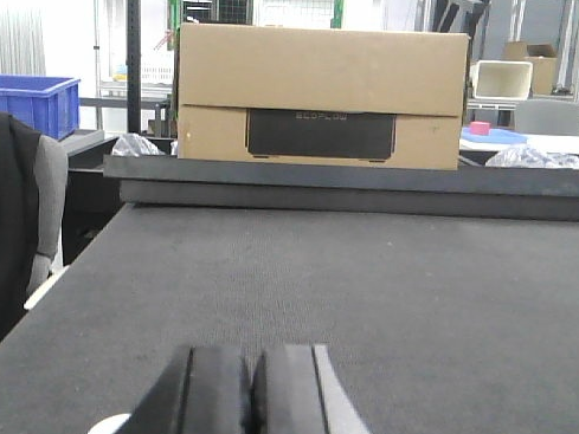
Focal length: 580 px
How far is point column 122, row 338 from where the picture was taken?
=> 50.5 cm
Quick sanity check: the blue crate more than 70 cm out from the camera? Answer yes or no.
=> yes
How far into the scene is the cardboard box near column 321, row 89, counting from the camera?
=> 95.8 cm
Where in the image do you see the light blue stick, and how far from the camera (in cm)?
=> not visible
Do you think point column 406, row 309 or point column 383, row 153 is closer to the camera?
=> point column 406, row 309
